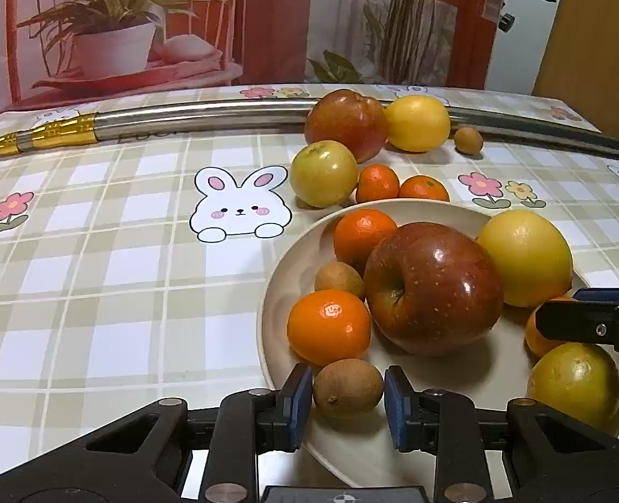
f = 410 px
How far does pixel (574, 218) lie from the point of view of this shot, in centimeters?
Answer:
30.4 centimeters.
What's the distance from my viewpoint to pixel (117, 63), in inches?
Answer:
22.5 inches.
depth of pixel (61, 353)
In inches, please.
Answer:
7.3 inches.
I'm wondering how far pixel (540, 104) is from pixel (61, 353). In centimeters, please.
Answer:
67.8 centimeters.
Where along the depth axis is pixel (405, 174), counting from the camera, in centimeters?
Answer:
33.2 centimeters.
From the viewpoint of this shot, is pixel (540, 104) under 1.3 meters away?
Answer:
Yes.
